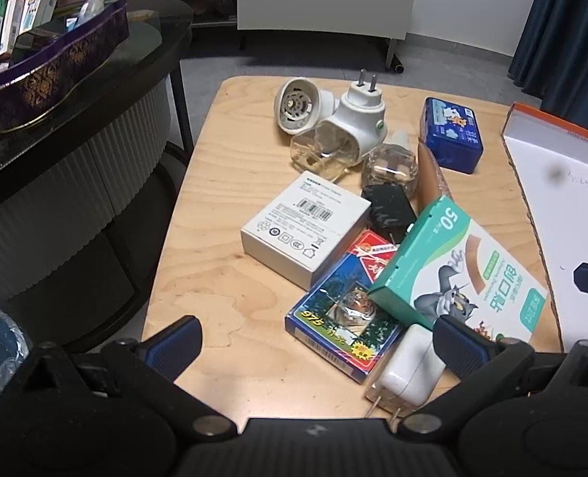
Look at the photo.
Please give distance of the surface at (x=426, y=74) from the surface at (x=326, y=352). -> It's about 1455 mm.
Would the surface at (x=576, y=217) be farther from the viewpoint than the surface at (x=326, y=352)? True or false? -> true
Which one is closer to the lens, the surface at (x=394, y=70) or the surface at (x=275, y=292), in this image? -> Looks like the surface at (x=275, y=292).
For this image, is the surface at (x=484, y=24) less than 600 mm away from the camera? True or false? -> false
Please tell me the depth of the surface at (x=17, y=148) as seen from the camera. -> 229 mm, roughly.
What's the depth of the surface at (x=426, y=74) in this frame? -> Maybe 1317 mm.
